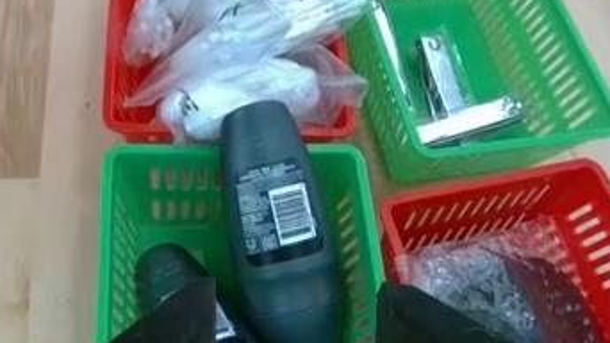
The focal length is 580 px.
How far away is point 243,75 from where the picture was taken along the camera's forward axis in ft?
0.821

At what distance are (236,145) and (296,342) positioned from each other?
0.277ft

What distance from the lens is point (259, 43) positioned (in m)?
0.257

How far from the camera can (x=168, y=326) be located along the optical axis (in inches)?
3.16

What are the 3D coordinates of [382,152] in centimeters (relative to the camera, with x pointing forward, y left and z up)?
(33.1, -4.2, 1.0)

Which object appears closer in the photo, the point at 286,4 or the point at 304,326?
the point at 304,326

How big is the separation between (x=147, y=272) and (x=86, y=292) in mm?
35

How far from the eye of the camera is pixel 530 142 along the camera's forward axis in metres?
0.284

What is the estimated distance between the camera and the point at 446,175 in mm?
303

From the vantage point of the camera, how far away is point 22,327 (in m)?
0.248

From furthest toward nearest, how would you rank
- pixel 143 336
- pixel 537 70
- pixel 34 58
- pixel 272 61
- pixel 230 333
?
pixel 537 70, pixel 34 58, pixel 272 61, pixel 230 333, pixel 143 336

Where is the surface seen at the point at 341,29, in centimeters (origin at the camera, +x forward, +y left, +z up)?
(28.2, -1.6, 6.7)

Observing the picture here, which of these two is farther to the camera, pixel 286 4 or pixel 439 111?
pixel 439 111

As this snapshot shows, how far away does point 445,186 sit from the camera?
26.3cm

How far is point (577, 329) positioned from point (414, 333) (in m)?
0.217

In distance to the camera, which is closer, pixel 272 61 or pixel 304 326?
pixel 304 326

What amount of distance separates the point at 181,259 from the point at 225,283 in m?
0.027

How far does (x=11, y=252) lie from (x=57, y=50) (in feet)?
0.406

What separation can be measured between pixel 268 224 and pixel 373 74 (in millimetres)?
116

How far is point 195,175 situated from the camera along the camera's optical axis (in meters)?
0.253

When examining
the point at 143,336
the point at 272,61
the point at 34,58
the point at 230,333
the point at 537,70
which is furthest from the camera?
the point at 537,70

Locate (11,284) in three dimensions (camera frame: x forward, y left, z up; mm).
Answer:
(256, 138, -53)

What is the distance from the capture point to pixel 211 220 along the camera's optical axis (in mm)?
279
